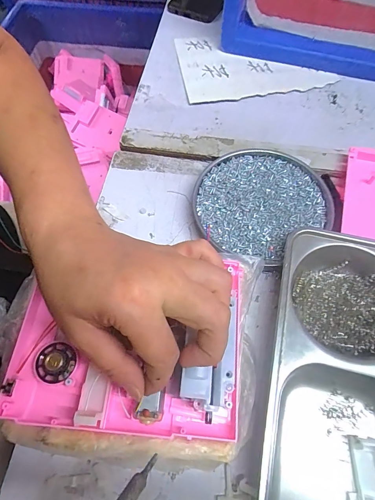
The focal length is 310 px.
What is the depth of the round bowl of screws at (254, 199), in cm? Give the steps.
Opposite edges: (191, 207), (334, 207)
Actual size ≈ 14.6 cm
Size in pixels = 334 − 191 = 143 px
Depth = focal length × actual size / size in pixels = 310 × 14.6 / 143 = 31.7 cm
